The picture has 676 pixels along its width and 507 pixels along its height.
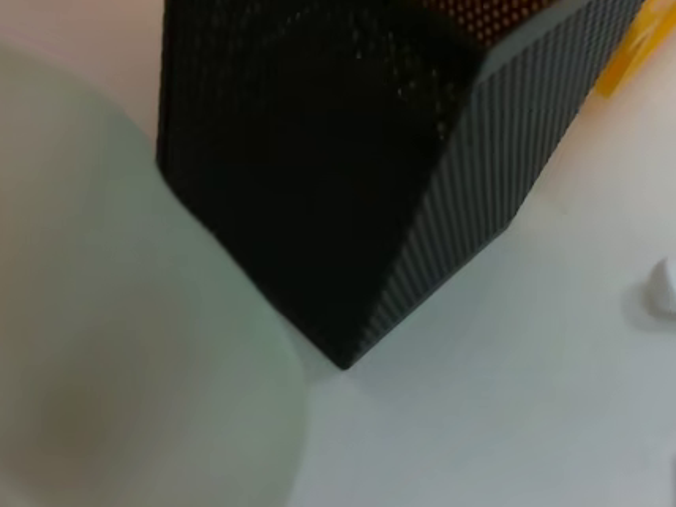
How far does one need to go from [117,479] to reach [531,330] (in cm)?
11.9

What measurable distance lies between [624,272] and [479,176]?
3.79 inches

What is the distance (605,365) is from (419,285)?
0.062 meters

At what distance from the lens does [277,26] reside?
0.186 meters

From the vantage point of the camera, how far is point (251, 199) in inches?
8.90

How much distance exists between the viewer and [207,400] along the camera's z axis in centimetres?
19.1

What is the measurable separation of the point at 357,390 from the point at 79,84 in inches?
3.87

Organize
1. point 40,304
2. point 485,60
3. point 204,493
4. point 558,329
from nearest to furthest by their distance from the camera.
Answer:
point 485,60, point 204,493, point 40,304, point 558,329

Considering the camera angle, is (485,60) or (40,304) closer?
(485,60)

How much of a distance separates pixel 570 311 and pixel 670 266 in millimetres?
31

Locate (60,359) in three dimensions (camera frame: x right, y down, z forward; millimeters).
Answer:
(-61, 24, 216)

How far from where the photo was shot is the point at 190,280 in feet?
0.643

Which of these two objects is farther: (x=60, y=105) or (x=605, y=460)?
(x=605, y=460)

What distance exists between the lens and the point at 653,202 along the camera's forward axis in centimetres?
30.0

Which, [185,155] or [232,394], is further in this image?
[185,155]

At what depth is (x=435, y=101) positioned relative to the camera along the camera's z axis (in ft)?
0.558

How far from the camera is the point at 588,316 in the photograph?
0.270 m

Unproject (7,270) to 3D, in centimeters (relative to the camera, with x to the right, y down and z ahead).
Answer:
(-7.4, 0.4, 21.9)

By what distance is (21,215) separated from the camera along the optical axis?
21.6 centimetres

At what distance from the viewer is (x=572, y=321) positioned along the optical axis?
0.268m

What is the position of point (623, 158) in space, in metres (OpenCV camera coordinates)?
(0.091, -0.030, 0.308)

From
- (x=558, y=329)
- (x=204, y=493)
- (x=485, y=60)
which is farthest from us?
(x=558, y=329)

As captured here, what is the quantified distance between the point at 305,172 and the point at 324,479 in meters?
0.074
